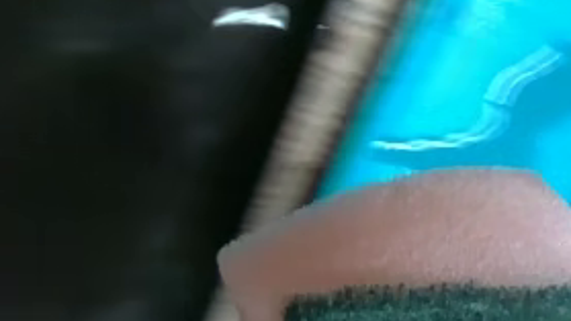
the point at [355, 236] depth estimate (m):
0.08
range the point at [385, 39] to the point at [11, 215] (m):
0.13
estimated depth of the point at [172, 307] (m):
0.24
the point at [355, 236] → the point at [172, 307] length (m):
0.17
the point at [385, 39] depth (m):
0.22
the point at [11, 215] range from camera (m):
0.22
